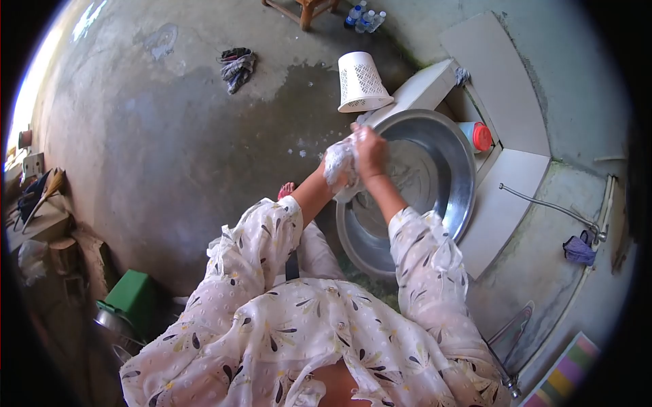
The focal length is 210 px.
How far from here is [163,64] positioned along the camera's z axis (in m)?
0.873

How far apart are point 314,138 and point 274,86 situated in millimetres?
379

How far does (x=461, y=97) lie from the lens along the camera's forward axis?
2.922ft

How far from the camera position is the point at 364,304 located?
26.7cm

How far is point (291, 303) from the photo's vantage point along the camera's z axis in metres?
0.241

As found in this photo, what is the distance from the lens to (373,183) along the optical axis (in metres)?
0.405

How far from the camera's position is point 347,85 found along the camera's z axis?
3.081 feet

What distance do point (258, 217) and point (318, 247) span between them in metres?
0.476

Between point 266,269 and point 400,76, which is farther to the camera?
point 400,76

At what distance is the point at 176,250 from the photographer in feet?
4.025

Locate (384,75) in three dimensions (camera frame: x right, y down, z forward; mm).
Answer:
(377, -730, 1135)

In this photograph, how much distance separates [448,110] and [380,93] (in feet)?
1.570

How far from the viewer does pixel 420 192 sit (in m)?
0.896

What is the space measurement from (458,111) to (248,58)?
48.51 inches

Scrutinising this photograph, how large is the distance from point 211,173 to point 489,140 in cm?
159.9

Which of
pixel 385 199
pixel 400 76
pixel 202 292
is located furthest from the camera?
pixel 400 76

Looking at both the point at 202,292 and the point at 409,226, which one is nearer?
the point at 202,292

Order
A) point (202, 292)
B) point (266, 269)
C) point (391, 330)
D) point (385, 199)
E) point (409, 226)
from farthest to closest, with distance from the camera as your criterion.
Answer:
1. point (385, 199)
2. point (409, 226)
3. point (266, 269)
4. point (391, 330)
5. point (202, 292)

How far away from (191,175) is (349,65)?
108.7 cm

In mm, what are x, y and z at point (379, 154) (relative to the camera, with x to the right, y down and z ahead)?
(108, -72, 394)

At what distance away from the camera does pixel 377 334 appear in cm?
20.7

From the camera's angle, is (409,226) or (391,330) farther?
(409,226)

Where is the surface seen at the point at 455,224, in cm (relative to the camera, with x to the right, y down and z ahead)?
(61.3, 15.3, 83.1)
